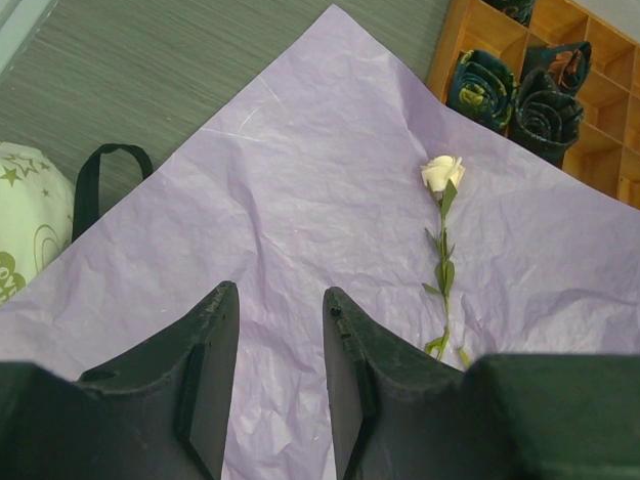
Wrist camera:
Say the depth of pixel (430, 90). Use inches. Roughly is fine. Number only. 21
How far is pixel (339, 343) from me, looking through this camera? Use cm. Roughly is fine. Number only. 10
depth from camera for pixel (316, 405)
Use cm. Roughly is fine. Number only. 39
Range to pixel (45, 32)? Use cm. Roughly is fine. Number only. 40
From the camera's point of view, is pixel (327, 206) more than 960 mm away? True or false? False
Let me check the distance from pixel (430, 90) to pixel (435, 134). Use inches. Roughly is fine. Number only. 2
